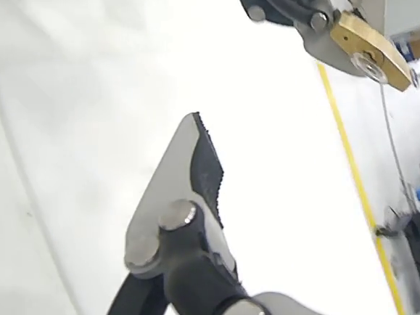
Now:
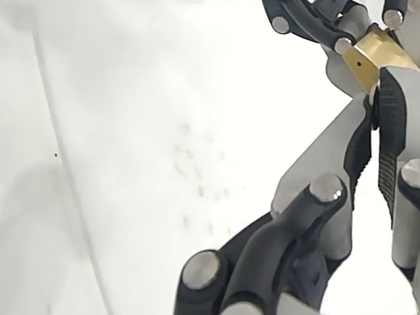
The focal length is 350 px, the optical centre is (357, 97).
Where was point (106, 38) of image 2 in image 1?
[63, 88]
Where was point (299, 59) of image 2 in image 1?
[255, 86]
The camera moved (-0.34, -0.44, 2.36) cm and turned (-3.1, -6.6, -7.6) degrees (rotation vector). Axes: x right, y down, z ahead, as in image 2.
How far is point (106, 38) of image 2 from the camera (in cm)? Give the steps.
Same point in image 1: (63, 88)
Lens distortion: too large to triangulate
Depth by eye ≈ 21.8 cm
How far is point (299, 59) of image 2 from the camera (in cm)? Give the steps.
Same point in image 1: (255, 86)
Lens distortion: small
Without the rotation = (255, 86) rotated by (3.1, 6.6, 7.6) degrees = (301, 57)
Disparity in x = 301 − 299 = 2 px, too small to triangulate
Depth by eye ≈ 39.9 cm
